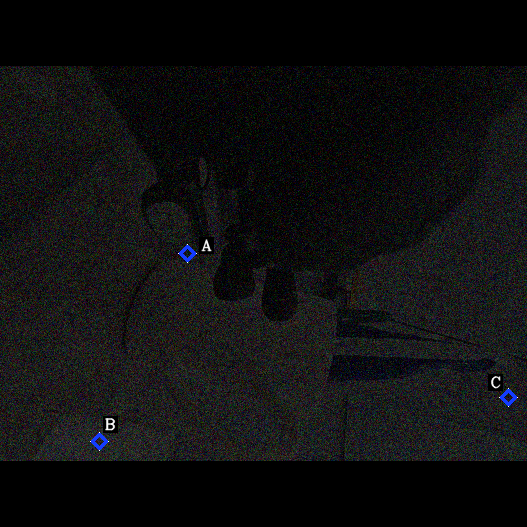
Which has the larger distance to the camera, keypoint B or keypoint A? keypoint B
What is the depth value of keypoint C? 56.1 cm
